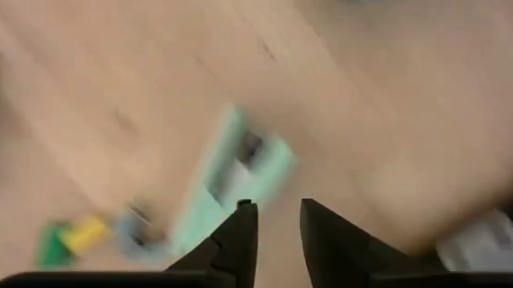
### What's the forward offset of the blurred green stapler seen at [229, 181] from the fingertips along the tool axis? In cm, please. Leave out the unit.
11.5

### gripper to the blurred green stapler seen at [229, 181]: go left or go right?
left

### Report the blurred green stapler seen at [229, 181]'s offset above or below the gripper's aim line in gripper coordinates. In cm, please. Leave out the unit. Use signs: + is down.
4.1

